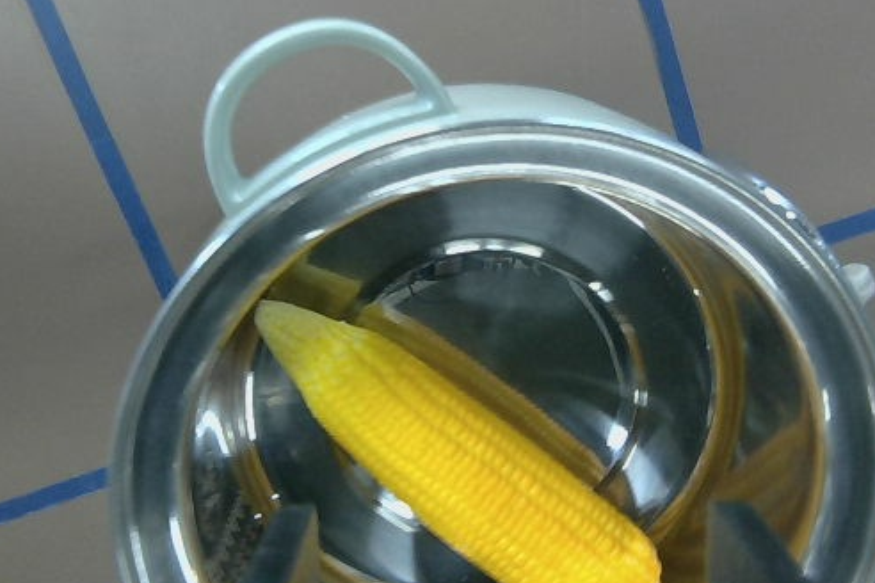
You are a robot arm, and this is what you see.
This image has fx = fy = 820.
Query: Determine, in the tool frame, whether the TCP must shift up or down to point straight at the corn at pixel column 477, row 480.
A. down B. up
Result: A. down
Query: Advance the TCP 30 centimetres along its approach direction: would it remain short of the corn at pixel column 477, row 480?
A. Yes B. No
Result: B. No
